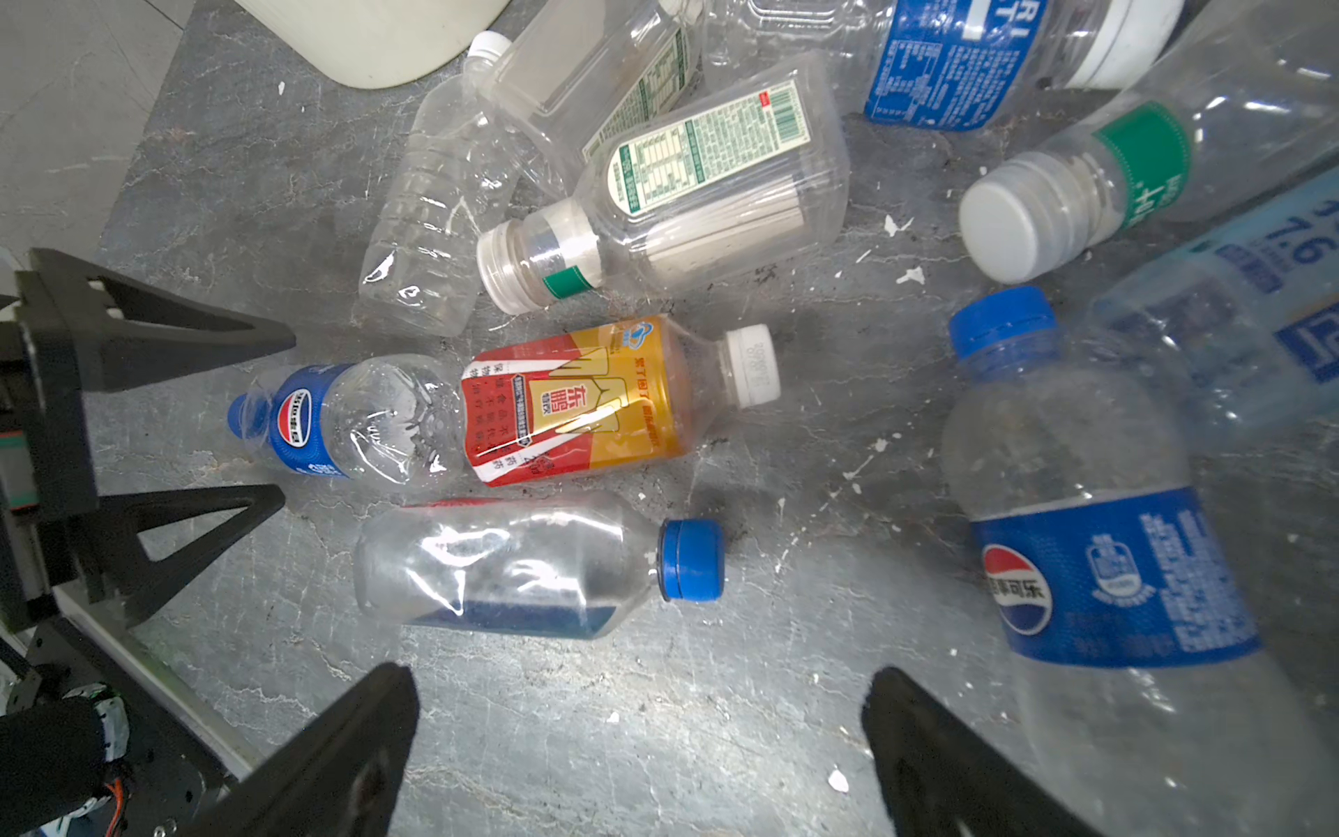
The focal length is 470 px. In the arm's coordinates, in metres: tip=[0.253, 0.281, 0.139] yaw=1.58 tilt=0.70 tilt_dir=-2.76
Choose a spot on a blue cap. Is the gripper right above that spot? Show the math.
Blue cap: pixel (694, 538)
Spot straight below the gripper: (705, 602)
Error right in the image ≈ -0.004 m
Error up in the image ≈ 0.022 m
Image right, in the arm's axes = (cos(yaw), sin(yaw)) = (cos(1.58), sin(1.58)) = (-0.009, 1.000)
Image up, in the arm's axes = (-sin(yaw), cos(yaw)) = (-1.000, -0.009)
Move = error right × image right + error up × image up = -0.004 × (-0.009, 1.000) + 0.022 × (-1.000, -0.009) = (-0.022, -0.004) m
Target = tip + move = (0.253, 0.281) + (-0.022, -0.004) = (0.231, 0.277) m
Length of the move = √((-0.022)² + (-0.004)²) = 0.022 m
Lined up (within 0.02 m)? 0.022 ≥ 0.02, so no
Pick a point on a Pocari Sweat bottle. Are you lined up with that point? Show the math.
Pocari Sweat bottle: pixel (546, 568)
Spot straight below the gripper: (705, 602)
Error right in the image ≈ -0.058 m
Error up in the image ≈ 0.012 m
Image right, in the arm's axes = (cos(yaw), sin(yaw)) = (cos(1.58), sin(1.58)) = (-0.009, 1.000)
Image up, in the arm's axes = (-sin(yaw), cos(yaw)) = (-1.000, -0.009)
Move = error right × image right + error up × image up = -0.058 × (-0.009, 1.000) + 0.012 × (-1.000, -0.009) = (-0.011, -0.058) m
Target = tip + move = (0.253, 0.281) + (-0.011, -0.058) = (0.242, 0.223) m
Length of the move = √((-0.011)² + (-0.058)²) = 0.059 m
Lined up (within 0.02 m)? 0.059 ≥ 0.02, so no
